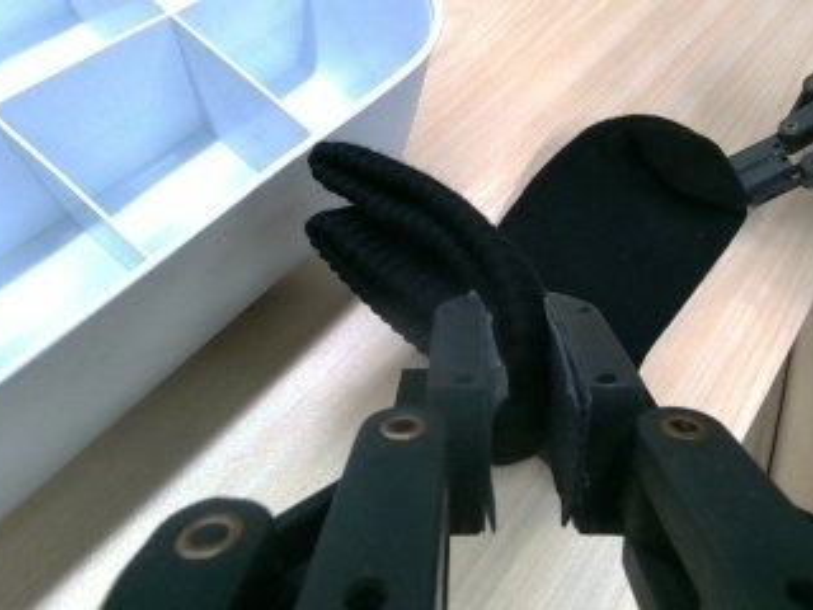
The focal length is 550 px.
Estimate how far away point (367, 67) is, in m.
0.227
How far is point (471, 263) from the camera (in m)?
0.115
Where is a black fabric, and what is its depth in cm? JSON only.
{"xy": [623, 222], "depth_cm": 25.0}
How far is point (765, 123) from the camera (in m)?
0.319
